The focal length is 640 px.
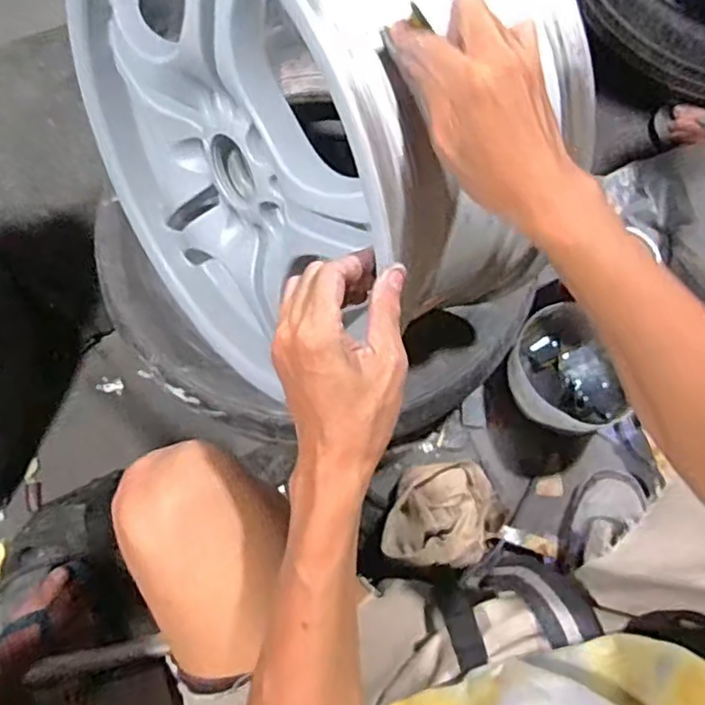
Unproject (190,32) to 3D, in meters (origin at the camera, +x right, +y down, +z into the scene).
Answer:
(-0.126, -0.249, 0.478)

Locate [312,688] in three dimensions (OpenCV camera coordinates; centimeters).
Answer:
(-2.3, 18.8, 37.4)

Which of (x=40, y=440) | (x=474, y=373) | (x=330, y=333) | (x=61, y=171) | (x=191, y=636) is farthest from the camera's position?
(x=61, y=171)

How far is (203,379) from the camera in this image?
0.720 meters

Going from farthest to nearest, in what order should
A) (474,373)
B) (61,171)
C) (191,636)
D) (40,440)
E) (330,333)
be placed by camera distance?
(61,171) > (40,440) > (474,373) > (191,636) > (330,333)

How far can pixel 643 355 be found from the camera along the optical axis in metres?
0.392

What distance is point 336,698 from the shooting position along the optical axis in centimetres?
38.1

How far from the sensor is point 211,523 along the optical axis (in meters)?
0.441

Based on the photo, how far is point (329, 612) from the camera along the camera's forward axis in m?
0.381

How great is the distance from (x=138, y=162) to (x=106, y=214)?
0.079 meters

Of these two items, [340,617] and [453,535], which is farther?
[453,535]

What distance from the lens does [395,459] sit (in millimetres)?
862

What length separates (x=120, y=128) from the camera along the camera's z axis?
0.691 m

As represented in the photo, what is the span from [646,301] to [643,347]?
2.8 cm

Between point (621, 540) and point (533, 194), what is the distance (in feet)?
1.105

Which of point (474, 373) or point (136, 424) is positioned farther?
point (136, 424)

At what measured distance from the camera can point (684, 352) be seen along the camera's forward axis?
0.377 metres

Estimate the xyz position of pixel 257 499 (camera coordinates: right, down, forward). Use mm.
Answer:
(-67, 102, 455)

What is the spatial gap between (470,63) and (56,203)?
762mm

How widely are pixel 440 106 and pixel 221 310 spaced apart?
417 millimetres

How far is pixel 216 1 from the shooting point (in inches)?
17.17

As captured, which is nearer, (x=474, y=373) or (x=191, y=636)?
(x=191, y=636)

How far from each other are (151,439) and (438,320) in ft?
1.392
